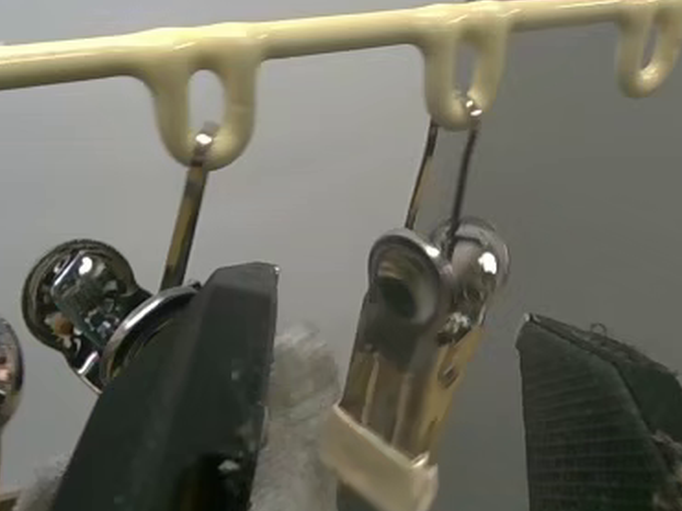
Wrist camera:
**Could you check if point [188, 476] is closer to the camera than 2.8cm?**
No

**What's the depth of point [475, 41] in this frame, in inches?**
4.6in

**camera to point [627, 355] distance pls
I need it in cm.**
8.6cm

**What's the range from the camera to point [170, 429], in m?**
0.065m

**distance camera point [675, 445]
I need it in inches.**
2.7in

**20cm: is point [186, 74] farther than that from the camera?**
No

